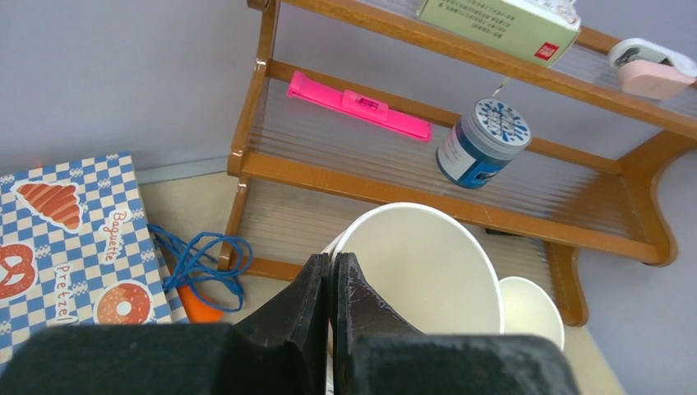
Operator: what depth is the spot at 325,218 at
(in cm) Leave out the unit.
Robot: 47.4
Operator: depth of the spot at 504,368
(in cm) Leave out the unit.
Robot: 3.1
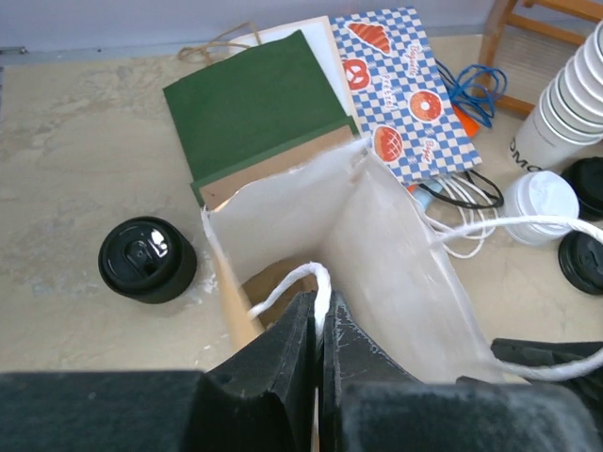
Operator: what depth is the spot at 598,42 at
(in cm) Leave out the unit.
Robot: 36.0
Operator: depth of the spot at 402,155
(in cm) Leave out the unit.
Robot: 51.0
